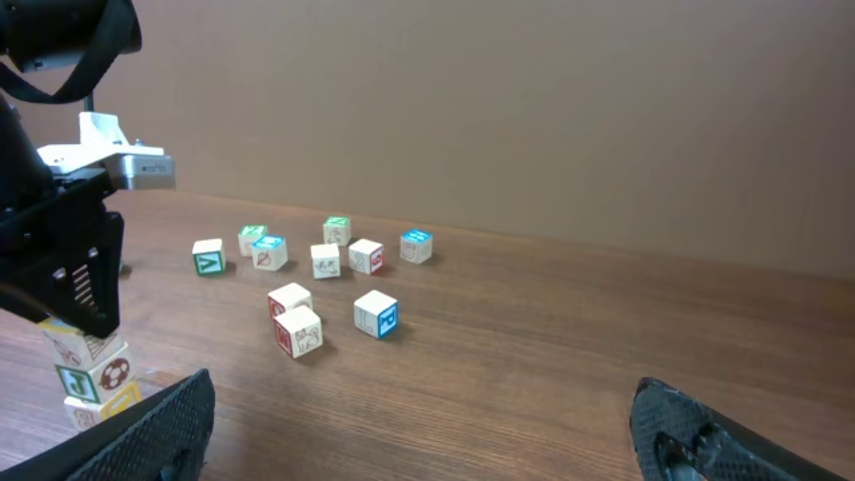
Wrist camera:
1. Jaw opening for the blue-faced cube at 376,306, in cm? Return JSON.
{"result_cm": 4.6}
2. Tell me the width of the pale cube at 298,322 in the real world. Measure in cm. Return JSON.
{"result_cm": 4.3}
